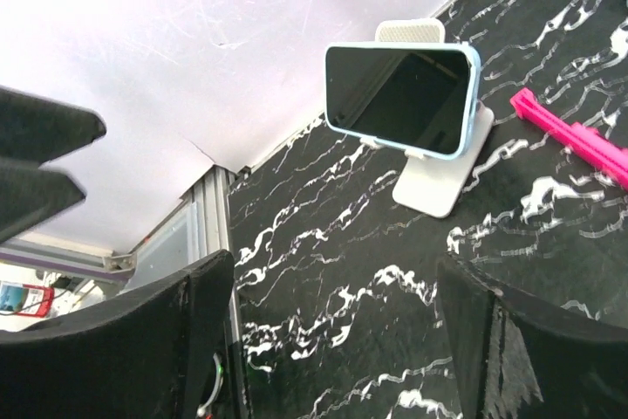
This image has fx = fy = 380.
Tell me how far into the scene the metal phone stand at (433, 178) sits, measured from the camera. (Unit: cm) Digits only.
35.5
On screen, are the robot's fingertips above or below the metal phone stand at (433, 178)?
below
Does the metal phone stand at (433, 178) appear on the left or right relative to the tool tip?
right
